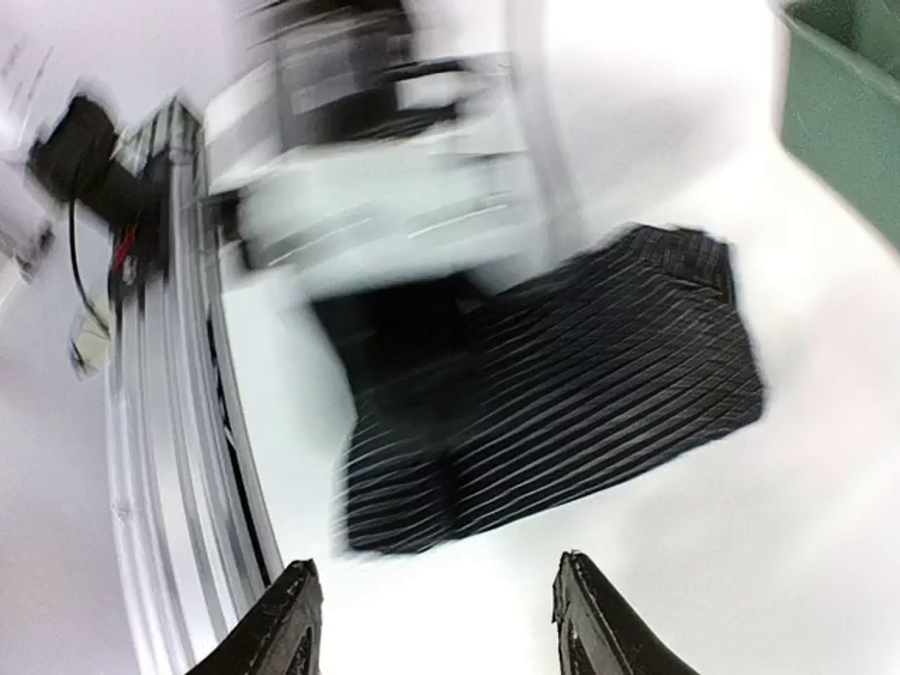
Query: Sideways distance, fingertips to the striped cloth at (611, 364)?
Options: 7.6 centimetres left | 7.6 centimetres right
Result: 7.6 centimetres right
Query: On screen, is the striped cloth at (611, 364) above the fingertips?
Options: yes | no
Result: yes
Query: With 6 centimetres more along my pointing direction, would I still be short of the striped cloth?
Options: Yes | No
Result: Yes
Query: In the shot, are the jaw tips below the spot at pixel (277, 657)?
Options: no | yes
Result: no
